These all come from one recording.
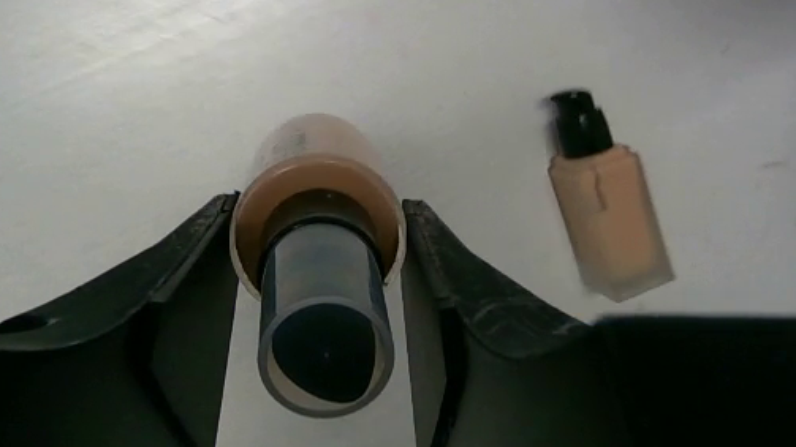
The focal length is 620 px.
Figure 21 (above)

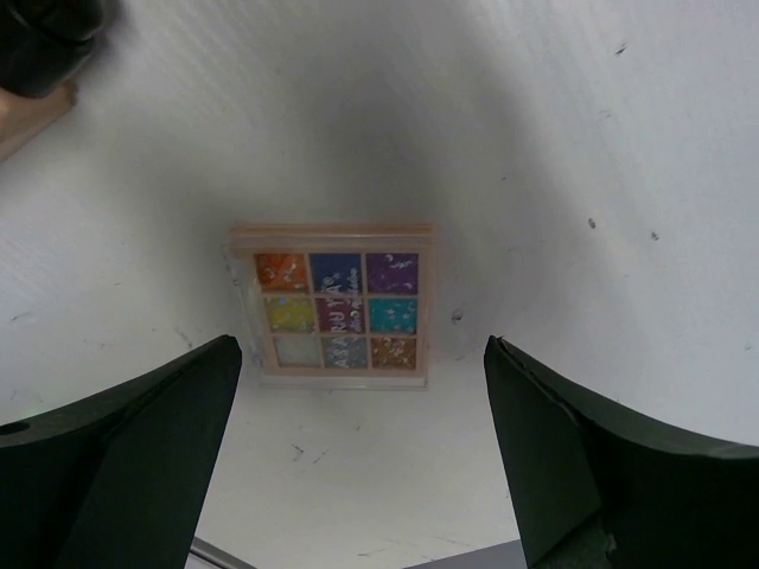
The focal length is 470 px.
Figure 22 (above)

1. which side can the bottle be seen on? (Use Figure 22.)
left
